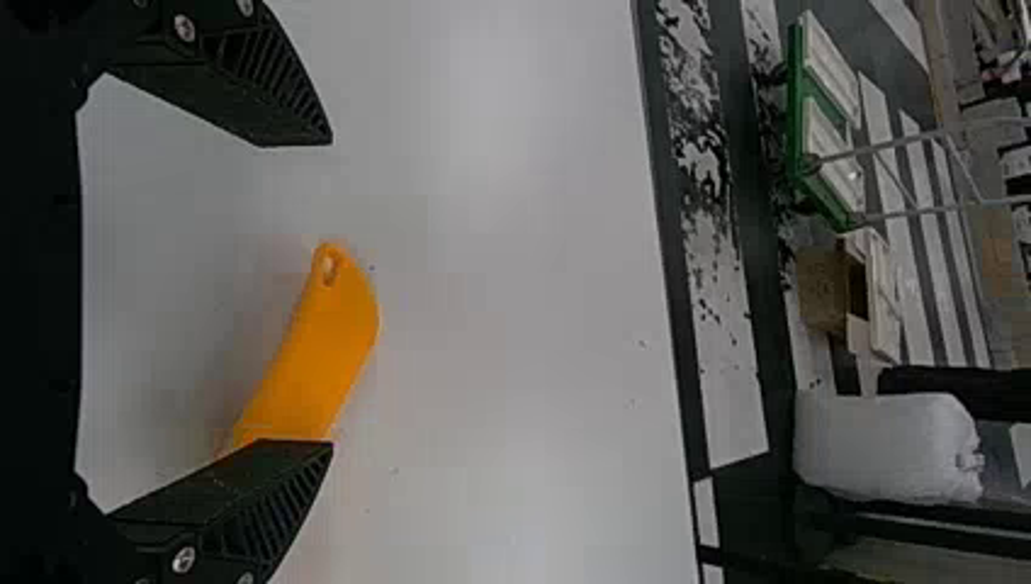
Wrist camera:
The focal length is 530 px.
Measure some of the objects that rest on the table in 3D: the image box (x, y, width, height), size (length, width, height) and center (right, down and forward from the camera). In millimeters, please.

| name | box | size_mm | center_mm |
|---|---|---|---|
| orange plastic handle | [229, 243, 150, 210] | [79, 32, 23] | [-77, 24, 206] |

